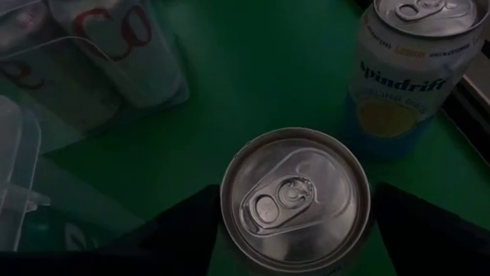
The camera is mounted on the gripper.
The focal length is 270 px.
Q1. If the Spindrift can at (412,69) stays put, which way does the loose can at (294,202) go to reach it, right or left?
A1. right

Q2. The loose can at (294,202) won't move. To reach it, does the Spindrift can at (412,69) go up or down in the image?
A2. down

